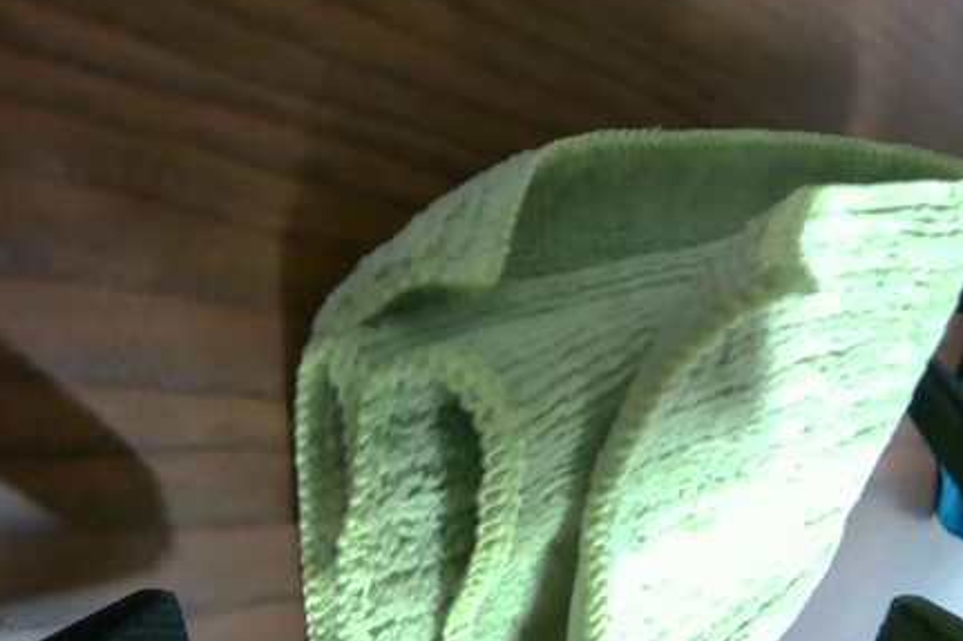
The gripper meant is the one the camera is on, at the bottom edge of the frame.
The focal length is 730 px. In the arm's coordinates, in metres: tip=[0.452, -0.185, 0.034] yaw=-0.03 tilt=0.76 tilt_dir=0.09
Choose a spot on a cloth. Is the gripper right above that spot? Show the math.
Cloth: pixel (620, 351)
Where the gripper would land: (479, 601)
Offset right in the image: about 0.023 m
Offset up in the image: about 0.033 m
Image right, in the arm's axes = (cos(yaw), sin(yaw)) = (cos(-0.03), sin(-0.03)) = (1.000, -0.030)
Image up, in the arm's axes = (-sin(yaw), cos(yaw)) = (0.030, 1.000)
Move = offset right * image right + offset up * image up = 0.023 * (1.000, -0.030) + 0.033 * (0.030, 1.000) = (0.024, 0.032) m
New position = tip + move = (0.452, -0.185) + (0.024, 0.032) = (0.476, -0.153) m
Distance to move = sqrt(0.024^2 + 0.032^2) = 0.040 m
Lined up (within 0.02 m)? 0.040 >= 0.02, so no
